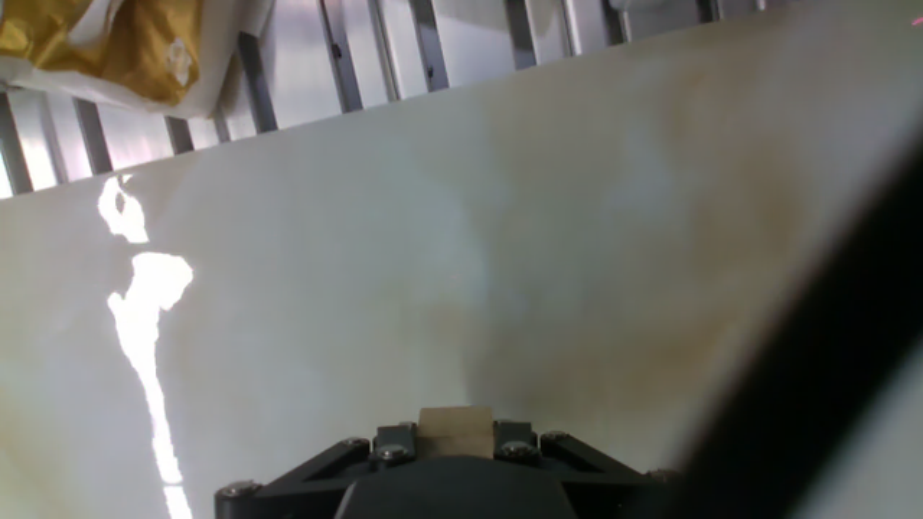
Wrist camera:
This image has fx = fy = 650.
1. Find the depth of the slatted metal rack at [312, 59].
About 0.288 metres.
